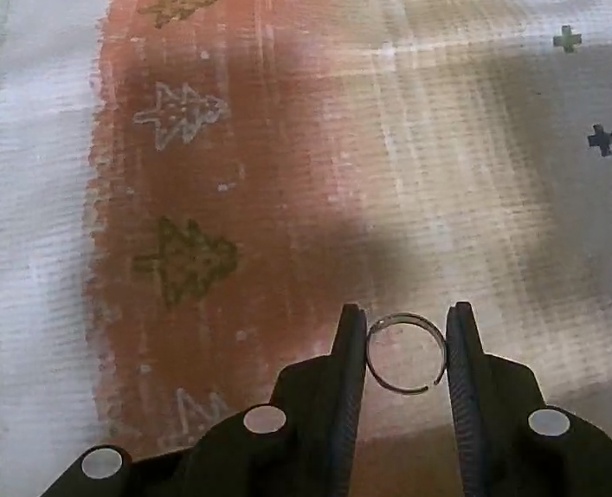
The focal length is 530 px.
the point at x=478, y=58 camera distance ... 22.9 cm
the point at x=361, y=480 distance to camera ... 18.4 cm
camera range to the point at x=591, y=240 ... 20.5 cm
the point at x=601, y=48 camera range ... 22.6 cm
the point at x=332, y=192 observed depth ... 21.6 cm
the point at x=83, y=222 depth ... 21.3 cm
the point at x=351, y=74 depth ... 23.0 cm
